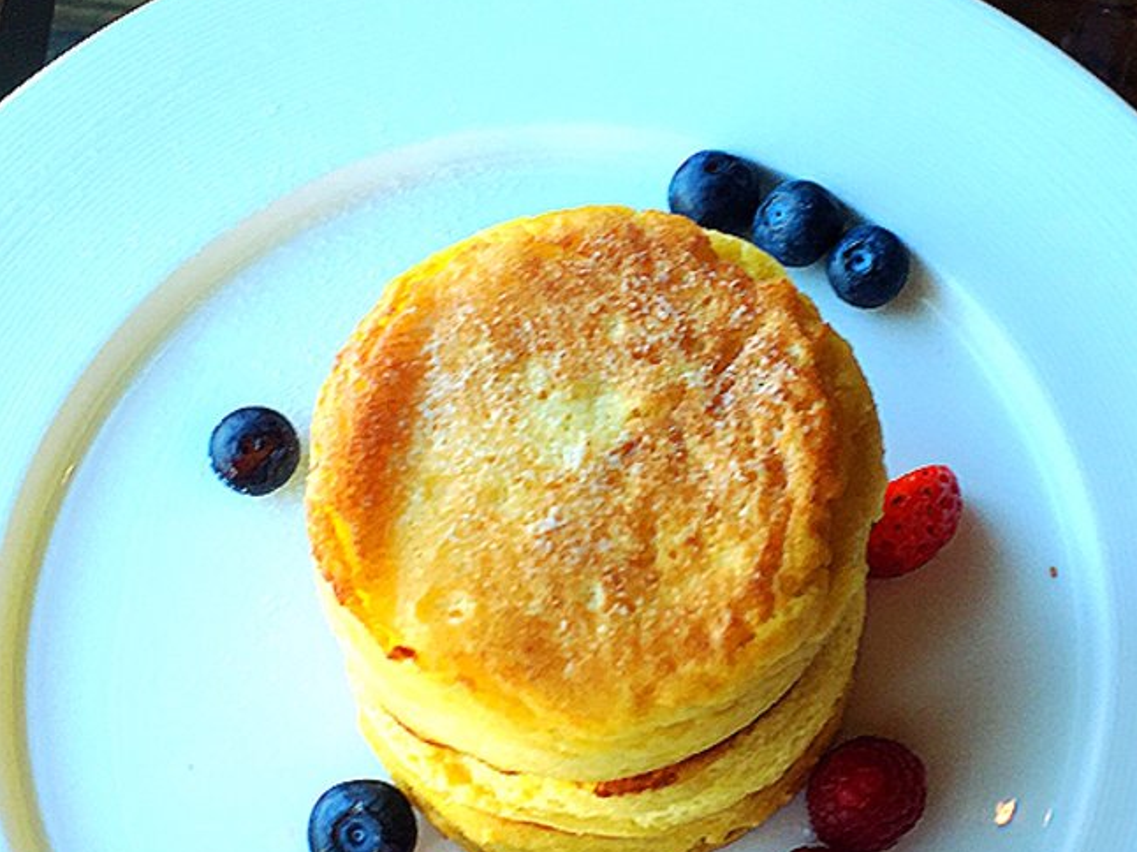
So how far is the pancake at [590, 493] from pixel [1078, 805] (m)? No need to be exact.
0.11

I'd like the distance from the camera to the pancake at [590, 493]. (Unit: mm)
559

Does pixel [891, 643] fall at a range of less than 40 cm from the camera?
No

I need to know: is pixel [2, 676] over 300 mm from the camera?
Yes

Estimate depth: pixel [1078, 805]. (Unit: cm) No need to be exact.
59

